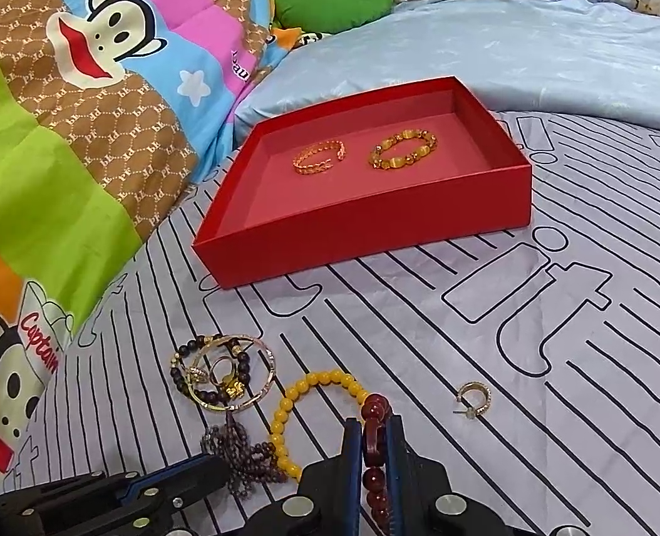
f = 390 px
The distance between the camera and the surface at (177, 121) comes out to 48.1 centimeters.
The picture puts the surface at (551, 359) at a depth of 17.5 centimeters.
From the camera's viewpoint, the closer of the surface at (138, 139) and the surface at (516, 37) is the surface at (138, 139).
